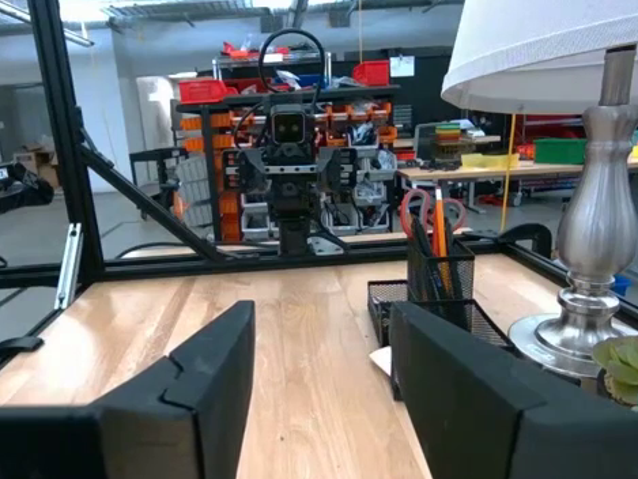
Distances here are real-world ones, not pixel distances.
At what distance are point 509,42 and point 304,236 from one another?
1.648ft

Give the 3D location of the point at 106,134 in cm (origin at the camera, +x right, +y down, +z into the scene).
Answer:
(-246.9, -122.5, 490.0)

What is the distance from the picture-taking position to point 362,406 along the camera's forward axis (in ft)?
1.332

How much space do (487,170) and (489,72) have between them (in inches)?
86.47

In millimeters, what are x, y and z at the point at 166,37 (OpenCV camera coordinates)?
(-1745, -2308, 4878)

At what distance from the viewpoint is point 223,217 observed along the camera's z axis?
2655 millimetres

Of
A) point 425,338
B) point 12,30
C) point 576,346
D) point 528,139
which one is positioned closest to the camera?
point 425,338

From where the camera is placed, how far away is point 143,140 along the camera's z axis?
5.011 meters

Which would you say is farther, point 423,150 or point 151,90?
point 151,90

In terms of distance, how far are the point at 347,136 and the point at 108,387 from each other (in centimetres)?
200.9

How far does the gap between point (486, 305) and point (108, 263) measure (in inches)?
24.55

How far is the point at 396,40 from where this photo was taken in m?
4.949

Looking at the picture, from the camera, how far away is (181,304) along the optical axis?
63.6 centimetres

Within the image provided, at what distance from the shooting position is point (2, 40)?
4.564 m

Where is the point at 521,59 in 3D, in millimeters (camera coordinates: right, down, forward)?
(131, -117, 298)

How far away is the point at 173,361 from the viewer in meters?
0.070

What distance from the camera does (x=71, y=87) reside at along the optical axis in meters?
0.668

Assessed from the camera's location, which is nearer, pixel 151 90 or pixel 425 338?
pixel 425 338

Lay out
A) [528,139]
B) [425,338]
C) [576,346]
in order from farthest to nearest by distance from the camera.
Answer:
1. [528,139]
2. [576,346]
3. [425,338]

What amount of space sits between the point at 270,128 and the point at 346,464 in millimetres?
443

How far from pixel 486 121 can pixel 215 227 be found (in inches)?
104.13

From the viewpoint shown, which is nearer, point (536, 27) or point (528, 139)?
point (536, 27)

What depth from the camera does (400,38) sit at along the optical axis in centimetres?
495.2
